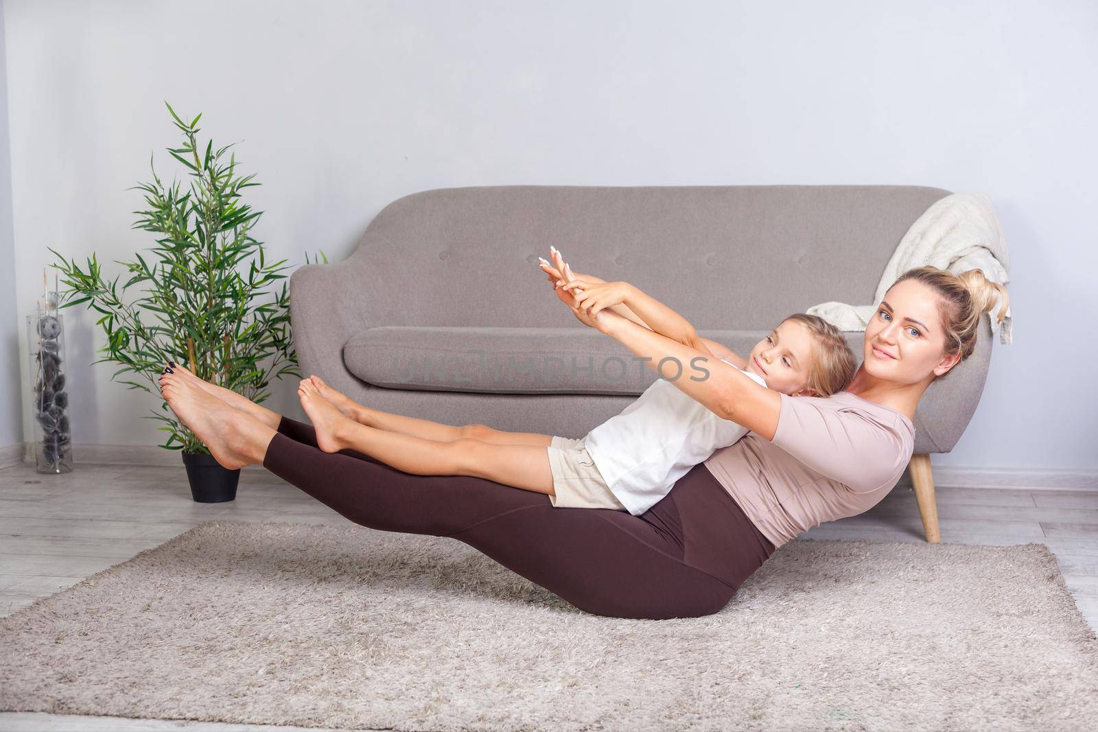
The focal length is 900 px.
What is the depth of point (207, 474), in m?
2.67
